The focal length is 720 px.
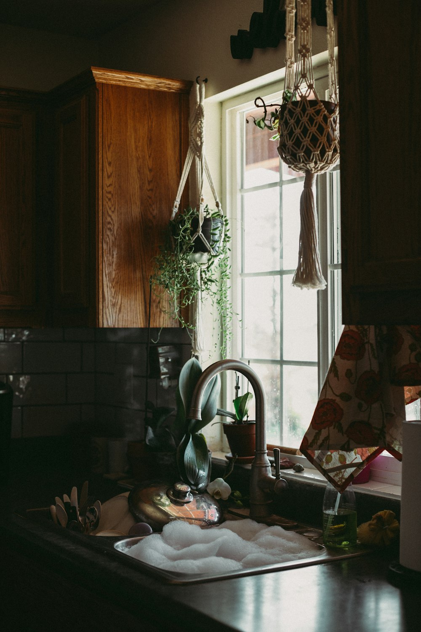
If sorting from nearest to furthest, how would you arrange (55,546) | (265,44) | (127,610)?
1. (127,610)
2. (55,546)
3. (265,44)

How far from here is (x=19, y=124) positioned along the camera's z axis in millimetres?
2670

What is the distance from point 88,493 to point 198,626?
1258 mm

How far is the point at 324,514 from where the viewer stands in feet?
5.60

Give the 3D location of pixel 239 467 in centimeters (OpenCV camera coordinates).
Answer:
(9, 47, 223)

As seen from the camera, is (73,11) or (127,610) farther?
(73,11)

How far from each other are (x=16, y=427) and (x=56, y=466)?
25 centimetres

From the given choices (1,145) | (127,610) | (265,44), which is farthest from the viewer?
(1,145)

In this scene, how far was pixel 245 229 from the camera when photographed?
2.51m

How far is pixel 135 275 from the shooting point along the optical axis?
2.43m

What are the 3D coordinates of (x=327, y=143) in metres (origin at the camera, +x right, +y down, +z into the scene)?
(0.28, -0.41, 1.69)

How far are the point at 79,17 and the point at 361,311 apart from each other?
2211mm

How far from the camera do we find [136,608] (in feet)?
4.36

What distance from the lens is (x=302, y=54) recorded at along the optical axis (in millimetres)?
1604

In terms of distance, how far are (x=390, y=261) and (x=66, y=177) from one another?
1695mm

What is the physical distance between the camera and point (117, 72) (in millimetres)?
2389

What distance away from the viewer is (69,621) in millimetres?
1548

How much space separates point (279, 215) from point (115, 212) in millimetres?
551

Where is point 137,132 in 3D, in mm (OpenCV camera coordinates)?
(-251, -626, 2443)

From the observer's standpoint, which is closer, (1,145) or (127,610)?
(127,610)

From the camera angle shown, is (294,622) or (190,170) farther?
(190,170)

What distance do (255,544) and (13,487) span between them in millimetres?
1038

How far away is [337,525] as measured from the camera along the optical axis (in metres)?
1.68
